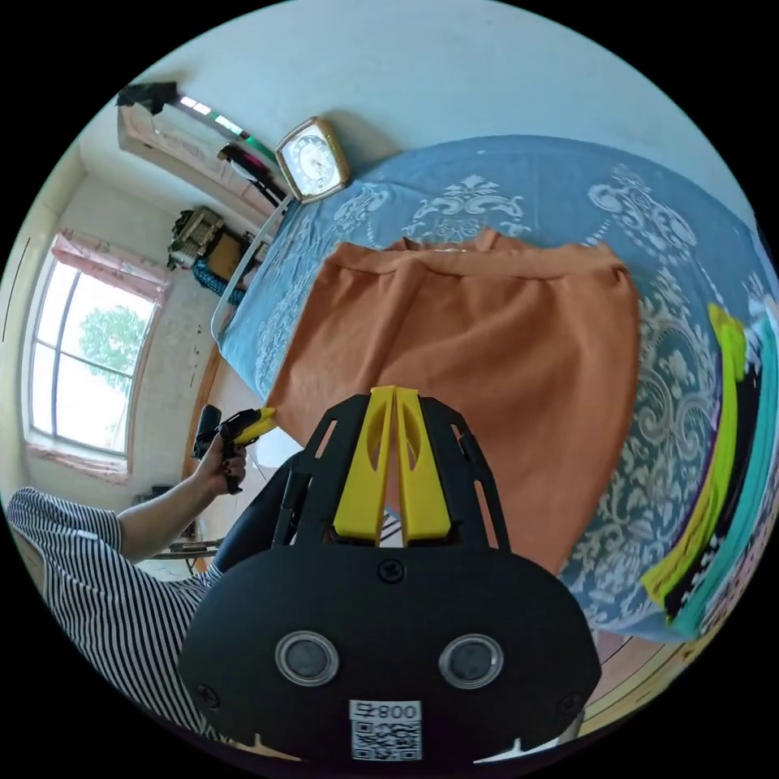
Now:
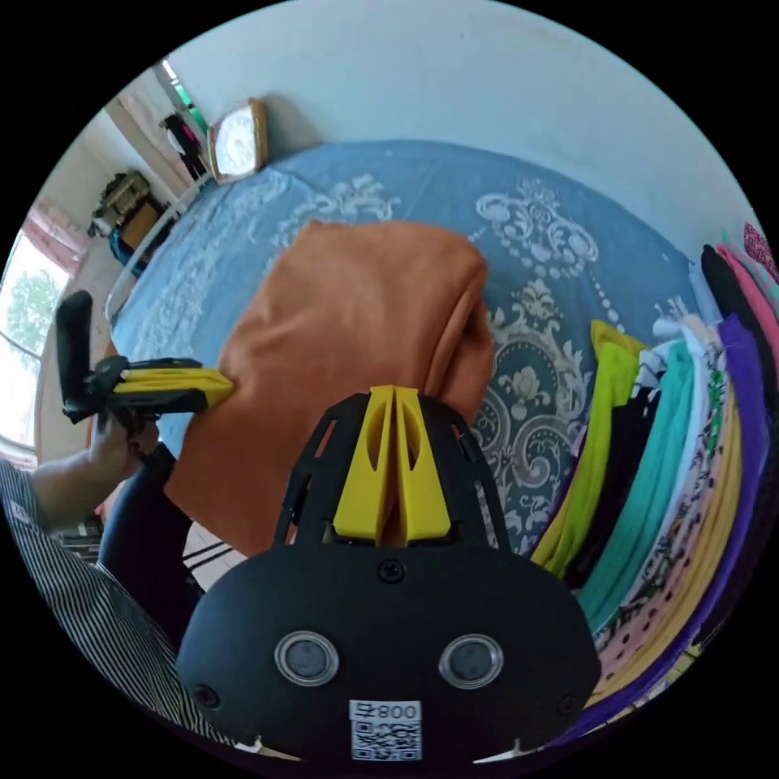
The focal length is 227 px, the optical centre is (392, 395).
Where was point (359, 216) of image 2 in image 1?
[490, 215]
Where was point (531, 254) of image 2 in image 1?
[651, 243]
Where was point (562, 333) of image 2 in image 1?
[692, 318]
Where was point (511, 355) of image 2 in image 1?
[664, 340]
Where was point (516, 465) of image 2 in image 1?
[678, 439]
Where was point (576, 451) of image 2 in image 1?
[714, 425]
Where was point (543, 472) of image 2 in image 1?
[695, 445]
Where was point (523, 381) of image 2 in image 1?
[676, 364]
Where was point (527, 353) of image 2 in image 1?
[674, 338]
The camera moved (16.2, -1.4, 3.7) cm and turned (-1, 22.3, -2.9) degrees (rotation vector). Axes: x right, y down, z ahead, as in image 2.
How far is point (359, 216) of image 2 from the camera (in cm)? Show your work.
Match in image 1: (490, 215)
Lens distortion: too large to triangulate
Depth by eye ≈ 44.4 cm
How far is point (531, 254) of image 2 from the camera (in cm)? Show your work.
Match in image 1: (651, 243)
Lens distortion: too large to triangulate
Depth by eye ≈ 35.3 cm
